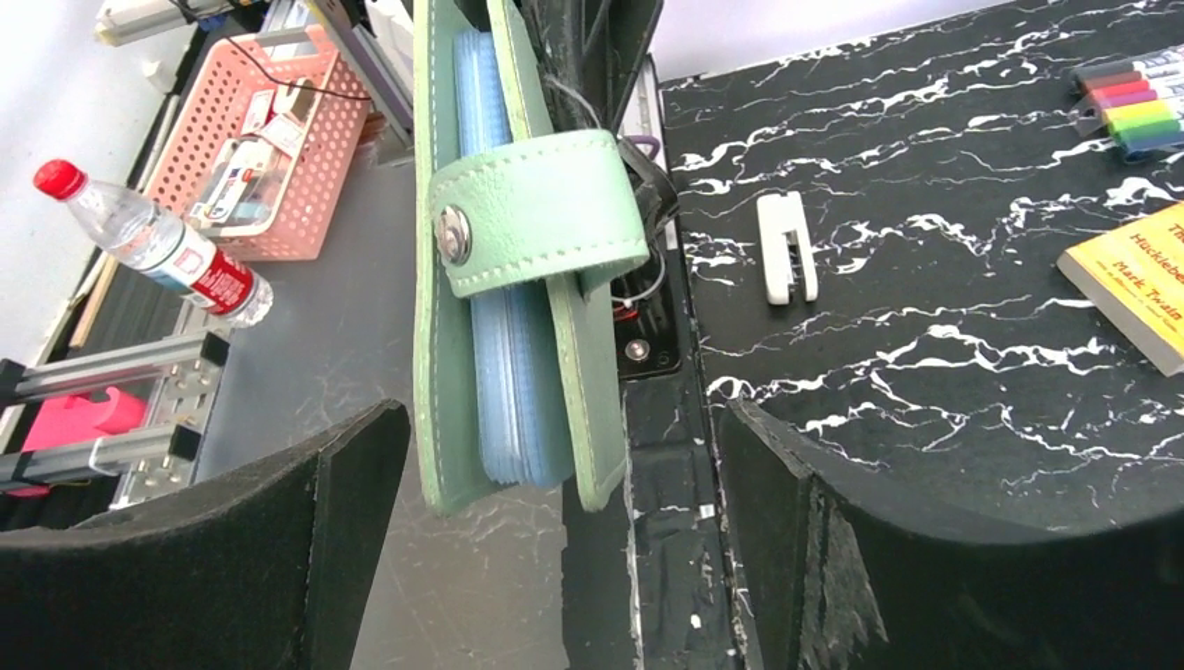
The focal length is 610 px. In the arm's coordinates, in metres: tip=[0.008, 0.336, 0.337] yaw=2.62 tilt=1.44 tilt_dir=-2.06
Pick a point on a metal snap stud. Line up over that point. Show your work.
Metal snap stud: at (454, 243)
Spot straight below the gripper: (561, 412)
Offset right in the image ≈ 0.001 m
Offset up in the image ≈ 0.002 m
Image right, in the arm's axes = (cos(yaw), sin(yaw)) = (cos(2.62), sin(2.62)) = (-0.867, 0.498)
Image up, in the arm's axes = (-sin(yaw), cos(yaw)) = (-0.498, -0.867)
Move = offset right * image right + offset up * image up = 0.001 * (-0.867, 0.498) + 0.002 * (-0.498, -0.867) = (-0.002, -0.001) m
Goal = tip + move = (0.008, 0.336) + (-0.002, -0.001) = (0.006, 0.335) m
Length of the move = sqrt((-0.002)^2 + (-0.001)^2) = 0.002 m
Lined up already (within 0.02 m)? 0.002 < 0.02, so yes
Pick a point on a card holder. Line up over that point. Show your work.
Card holder: at (528, 217)
Spot straight below the gripper: (561, 412)
Offset right in the image ≈ 0.016 m, after correcting for the viewing angle (in raw pixels, the point is left of the landing spot)
Offset up in the image ≈ 0.001 m
Image right, in the arm's axes = (cos(yaw), sin(yaw)) = (cos(2.62), sin(2.62)) = (-0.867, 0.498)
Image up, in the arm's axes = (-sin(yaw), cos(yaw)) = (-0.498, -0.867)
Move = offset right * image right + offset up * image up = 0.016 * (-0.867, 0.498) + 0.001 * (-0.498, -0.867) = (-0.014, 0.007) m
Goal = tip + move = (0.008, 0.336) + (-0.014, 0.007) = (-0.006, 0.343) m
Length of the move = sqrt((-0.014)^2 + 0.007^2) = 0.016 m
Lined up already (within 0.02 m)? 0.016 < 0.02, so yes
